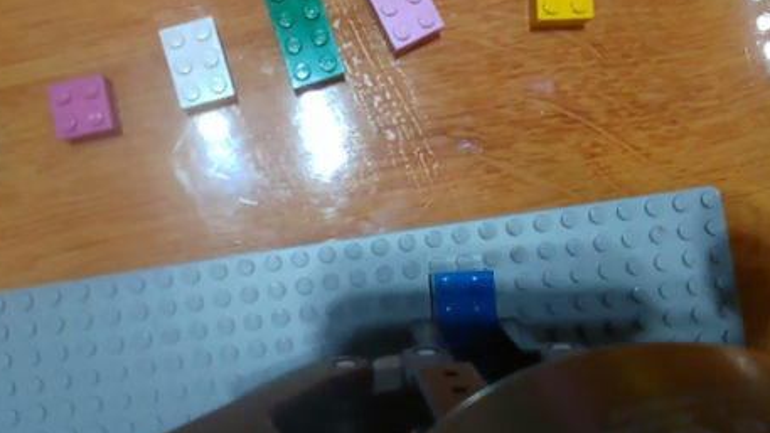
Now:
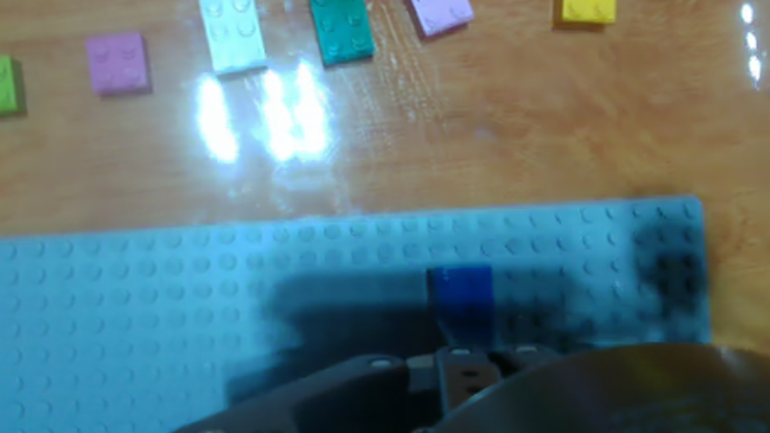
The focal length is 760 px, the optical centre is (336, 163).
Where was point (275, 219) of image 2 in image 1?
[261, 252]
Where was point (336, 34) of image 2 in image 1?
[302, 56]
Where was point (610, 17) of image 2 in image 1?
[588, 13]
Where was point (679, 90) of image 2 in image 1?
[670, 82]
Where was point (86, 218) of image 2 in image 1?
[66, 267]
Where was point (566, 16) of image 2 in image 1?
[542, 16]
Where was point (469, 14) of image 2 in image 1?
[439, 23]
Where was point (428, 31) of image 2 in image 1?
[398, 44]
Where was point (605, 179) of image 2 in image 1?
[599, 182]
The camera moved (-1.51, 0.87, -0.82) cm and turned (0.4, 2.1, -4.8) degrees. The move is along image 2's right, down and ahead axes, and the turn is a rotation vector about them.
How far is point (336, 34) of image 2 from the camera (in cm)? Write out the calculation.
Match in image 1: (302, 56)
Lens distortion: small
Corrected for the turn = (302, 56) rotated by (-0.4, -2.1, 4.8) degrees = (283, 58)
Disparity in x = 283 − 336 = -53 px
Pixels from centre = 283 − 336 = -53 px
Depth = (focal length × move right − pixels from centre × move ahead) / disparity = (760 × (-1.51) − (-53) × (-0.82)) / (-53) = (-1147.6 − 43.46) / (-53) = -1191.06 / (-53) = 22.5 cm
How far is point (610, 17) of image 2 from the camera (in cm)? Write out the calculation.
Match in image 1: (588, 13)
Lens distortion: small
Corrected for the turn = (588, 13) rotated by (-0.4, -2.1, 4.8) degrees = (568, 40)
Disparity in x = 568 − 610 = -42 px
Pixels from centre = 568 − 336 = 232 px
Depth = (focal length × move right − pixels from centre × move ahead) / disparity = (760 × (-1.51) − 232 × (-0.82)) / (-42) = (-1147.6 − (-190.24)) / (-42) = -957.36 / (-42) = 22.8 cm
